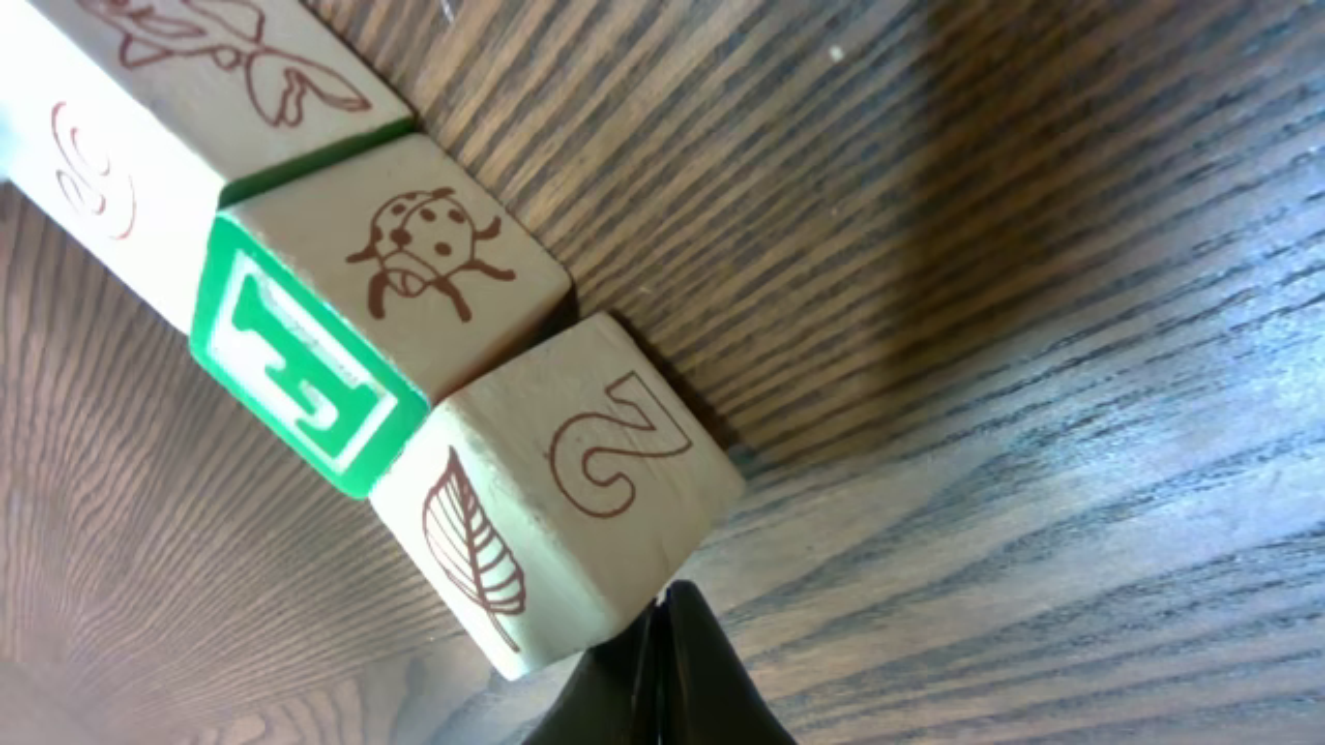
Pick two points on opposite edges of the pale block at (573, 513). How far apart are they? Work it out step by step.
Actual size ≈ 3.2 cm
Edges: (470, 383), (645, 604)
Size in the image = √((645 − 470)² + (604 − 383)²) = 282 px
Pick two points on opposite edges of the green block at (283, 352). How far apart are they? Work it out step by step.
Actual size ≈ 3.0 cm
Edges: (202, 278), (396, 455)
Size in the image = √((396 − 202)² + (455 − 278)²) = 263 px
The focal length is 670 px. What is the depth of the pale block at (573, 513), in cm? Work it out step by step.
Depth = focal length × actual size ÷ size in the image = 670 × 3.2 ÷ 282 = 7.6 cm
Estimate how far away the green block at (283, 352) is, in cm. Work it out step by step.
Depth = focal length × actual size ÷ size in the image = 670 × 3.0 ÷ 263 = 7.6 cm
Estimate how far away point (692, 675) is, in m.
0.065
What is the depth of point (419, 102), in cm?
8.9
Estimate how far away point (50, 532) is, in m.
0.283
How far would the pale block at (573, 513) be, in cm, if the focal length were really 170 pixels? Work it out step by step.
Depth = focal length × actual size ÷ size in the image = 170 × 3.2 ÷ 282 = 1.9 cm
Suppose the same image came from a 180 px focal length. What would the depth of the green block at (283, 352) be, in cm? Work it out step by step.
Depth = focal length × actual size ÷ size in the image = 180 × 3.0 ÷ 263 = 2.1 cm
